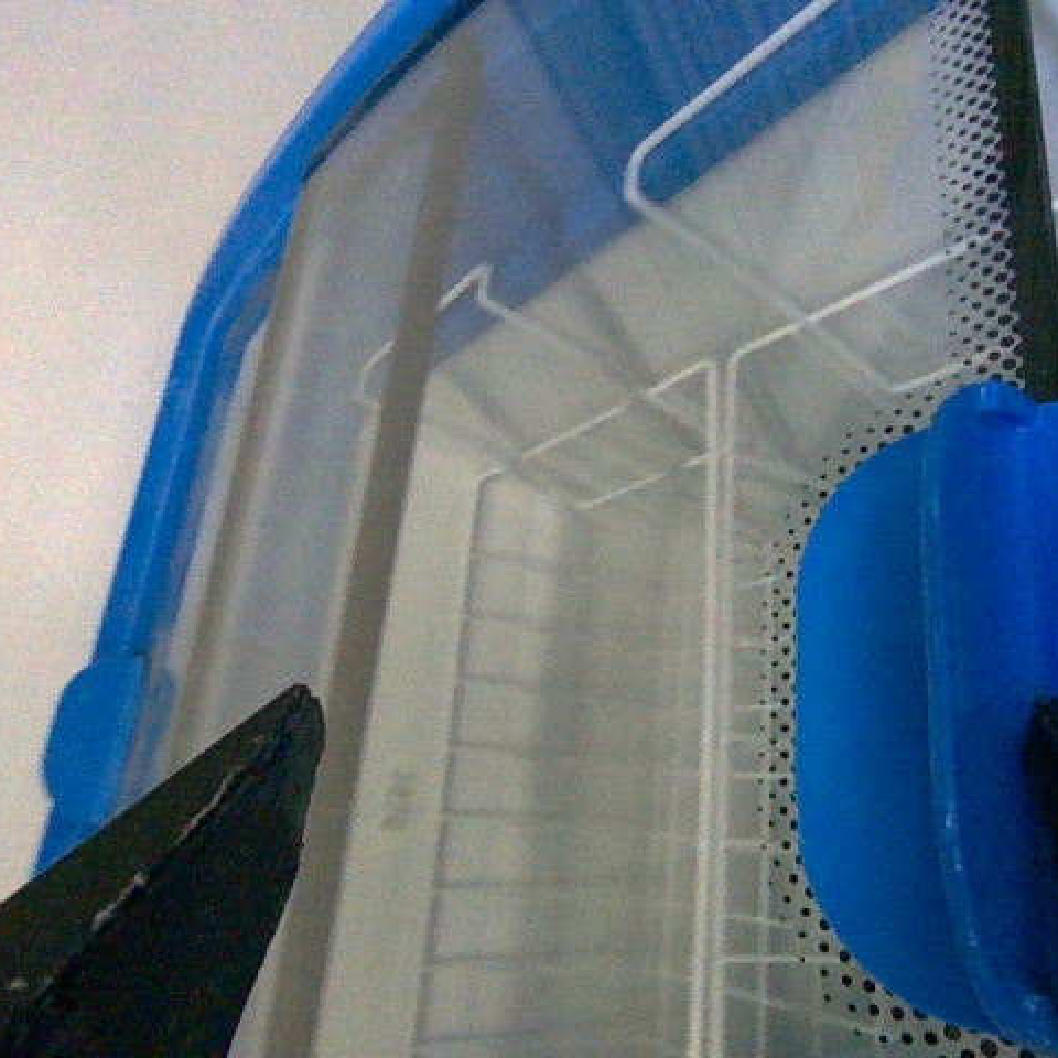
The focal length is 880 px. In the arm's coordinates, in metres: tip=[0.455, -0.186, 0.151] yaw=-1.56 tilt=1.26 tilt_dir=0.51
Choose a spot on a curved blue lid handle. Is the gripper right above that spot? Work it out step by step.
Curved blue lid handle: at (924, 730)
Spot straight below the gripper: (829, 759)
Error right in the picture ≈ 0.015 m
Error up in the picture ≈ 0.000 m
Picture right, in the arm's axes = (cos(yaw), sin(yaw)) = (cos(-1.56), sin(-1.56)) = (0.011, -1.000)
Picture up, in the arm's axes = (-sin(yaw), cos(yaw)) = (1.000, 0.011)
Move = error right × picture right + error up × picture up = 0.015 × (0.011, -1.000) + 0.000 × (1.000, 0.011) = (0.000, -0.015) m
Goal = tip + move = (0.455, -0.186) + (0.000, -0.015) = (0.455, -0.201) m
Distance to move = √(0.000² + (-0.015)²) = 0.015 m
Lined up (within 0.02 m)? 0.015 < 0.02, so yes
